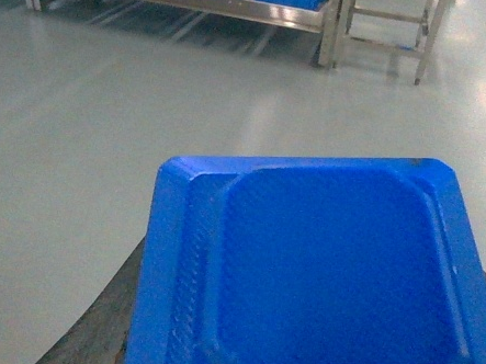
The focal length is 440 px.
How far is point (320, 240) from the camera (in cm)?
6.6
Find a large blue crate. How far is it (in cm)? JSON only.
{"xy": [298, 266], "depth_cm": 6.5}
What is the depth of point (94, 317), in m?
0.064
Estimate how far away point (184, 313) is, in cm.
6.0
